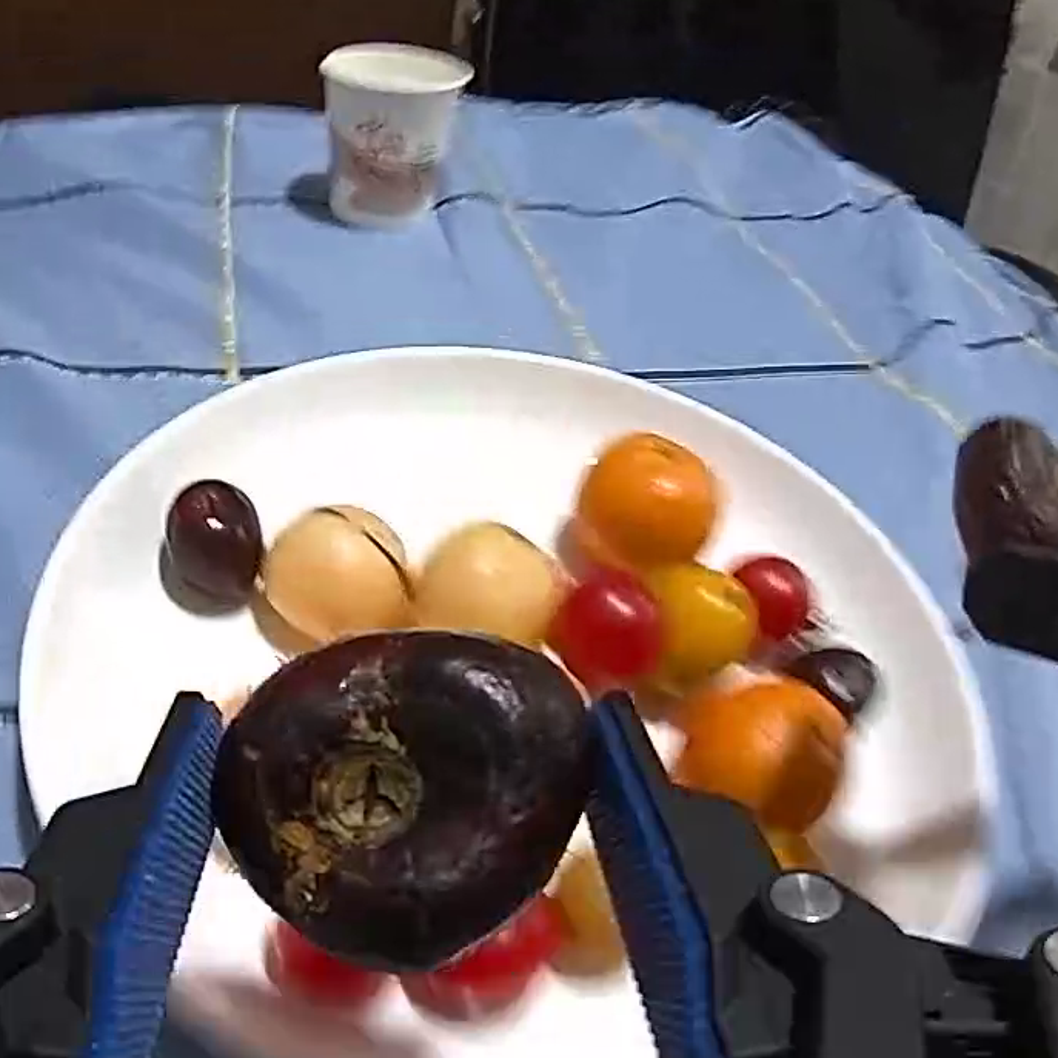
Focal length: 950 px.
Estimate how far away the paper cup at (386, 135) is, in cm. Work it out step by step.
Physical span ≈ 6.2 cm
Opposite edges: (327, 135), (451, 135)
Span in the image = 451 − 327 = 124 px
Depth = focal length × physical span / span in the image = 950 × 6.2 / 124 = 47.5 cm
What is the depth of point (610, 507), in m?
0.275
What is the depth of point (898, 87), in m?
1.350
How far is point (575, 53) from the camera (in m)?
1.217
